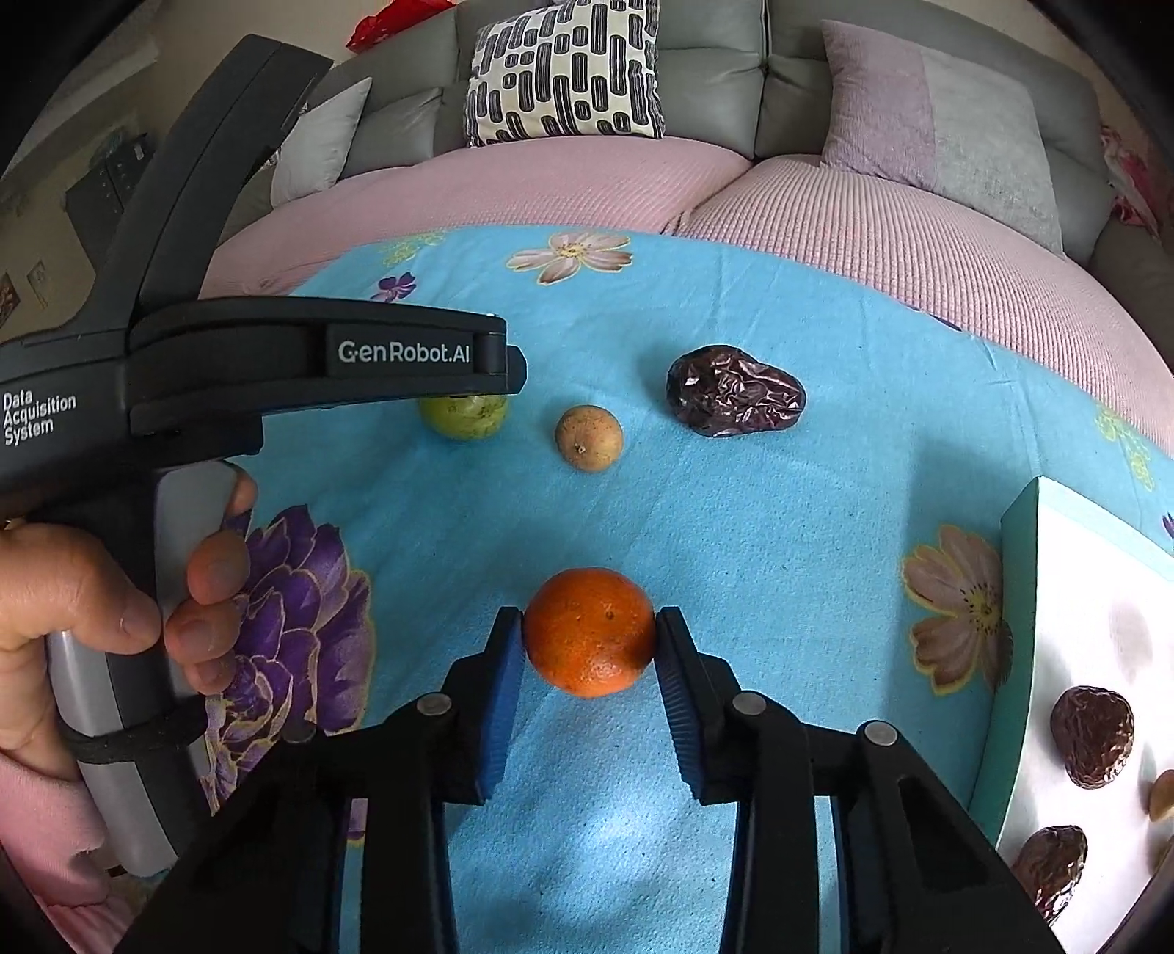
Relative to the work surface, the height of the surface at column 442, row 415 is 1.7 centimeters.
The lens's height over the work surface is 13.5 centimeters.
